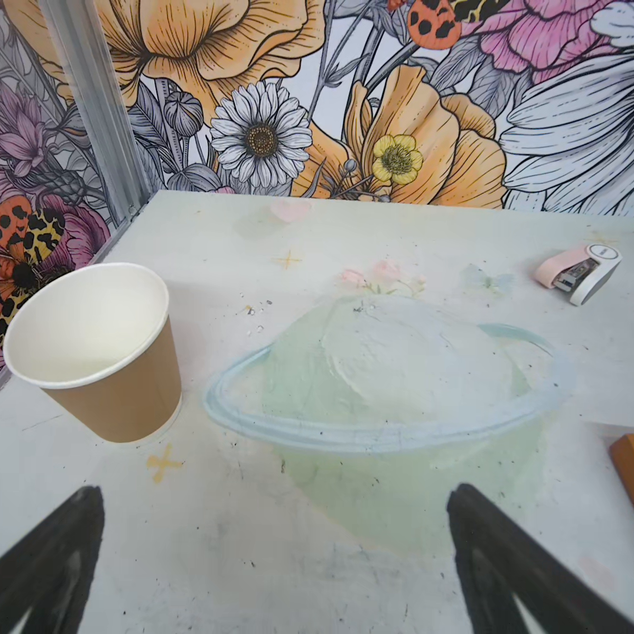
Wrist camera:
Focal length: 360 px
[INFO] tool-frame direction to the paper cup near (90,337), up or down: down
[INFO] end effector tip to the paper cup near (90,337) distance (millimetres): 197
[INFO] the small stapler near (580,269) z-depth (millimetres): 308
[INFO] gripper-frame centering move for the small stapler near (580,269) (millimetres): right 266; down 25
